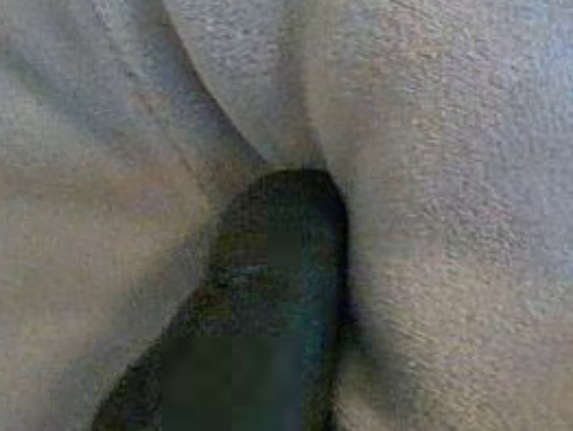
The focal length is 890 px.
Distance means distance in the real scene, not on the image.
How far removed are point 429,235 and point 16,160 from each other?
0.053m

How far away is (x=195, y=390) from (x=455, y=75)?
0.116 ft

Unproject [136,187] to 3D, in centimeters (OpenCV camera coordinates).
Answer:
(-1.6, -0.3, 10.4)

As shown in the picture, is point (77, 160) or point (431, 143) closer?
point (431, 143)

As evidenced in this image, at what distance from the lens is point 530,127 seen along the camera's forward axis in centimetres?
7.9

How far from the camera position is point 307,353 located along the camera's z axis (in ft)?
0.240

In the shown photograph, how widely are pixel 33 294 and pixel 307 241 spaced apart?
40mm

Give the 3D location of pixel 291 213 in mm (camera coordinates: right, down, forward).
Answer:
(1, 0, 86)

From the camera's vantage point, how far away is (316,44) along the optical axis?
0.290ft

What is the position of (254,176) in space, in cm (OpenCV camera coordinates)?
(-0.3, -0.4, 10.1)

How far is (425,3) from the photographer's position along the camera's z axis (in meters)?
0.082

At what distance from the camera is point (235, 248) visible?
82 millimetres

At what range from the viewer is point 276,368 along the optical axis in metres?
0.069

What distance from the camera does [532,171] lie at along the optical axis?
7.9cm

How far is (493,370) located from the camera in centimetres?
7.6

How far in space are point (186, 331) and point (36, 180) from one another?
0.142ft

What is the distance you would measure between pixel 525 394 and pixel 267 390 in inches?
0.92

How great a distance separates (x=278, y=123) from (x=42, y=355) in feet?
0.122

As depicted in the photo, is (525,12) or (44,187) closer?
(525,12)

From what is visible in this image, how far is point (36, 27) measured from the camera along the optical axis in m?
0.105
